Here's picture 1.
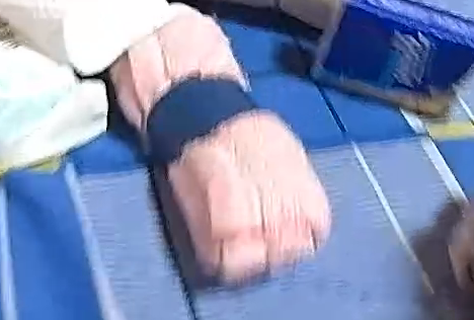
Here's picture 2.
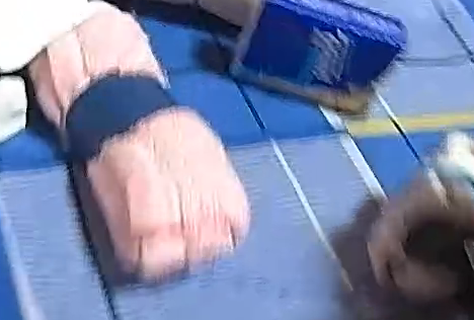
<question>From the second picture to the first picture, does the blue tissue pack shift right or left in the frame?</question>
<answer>right</answer>
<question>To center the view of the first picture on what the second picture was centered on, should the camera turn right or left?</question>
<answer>right</answer>
